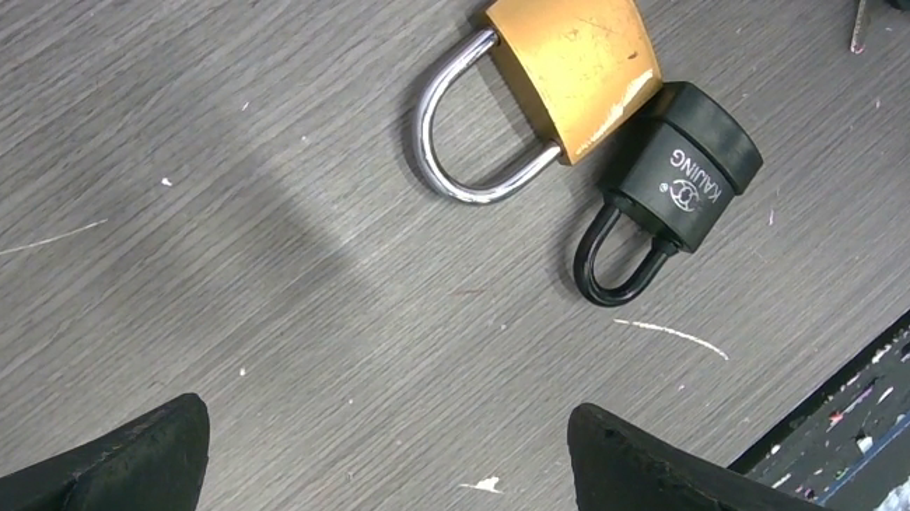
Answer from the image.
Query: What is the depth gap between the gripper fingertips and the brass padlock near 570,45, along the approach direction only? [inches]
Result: 5 inches or so.
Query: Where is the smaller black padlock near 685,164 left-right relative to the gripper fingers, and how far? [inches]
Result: Looks like 5 inches to the right.
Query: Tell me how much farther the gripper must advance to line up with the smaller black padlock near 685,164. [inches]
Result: Still 5 inches.
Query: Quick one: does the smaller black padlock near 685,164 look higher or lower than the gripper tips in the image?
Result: The smaller black padlock near 685,164 is higher in the image.
